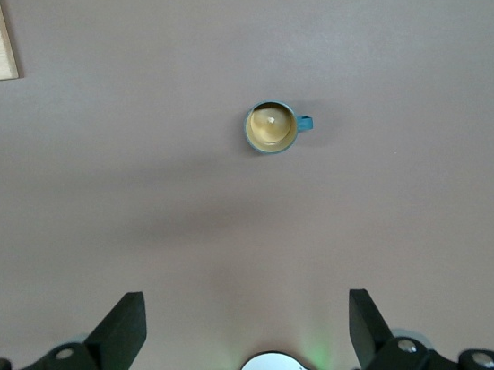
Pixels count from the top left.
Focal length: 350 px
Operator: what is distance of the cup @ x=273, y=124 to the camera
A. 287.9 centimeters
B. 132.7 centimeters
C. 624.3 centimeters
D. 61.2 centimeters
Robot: D
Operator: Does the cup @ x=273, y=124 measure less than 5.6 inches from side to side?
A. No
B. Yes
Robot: B
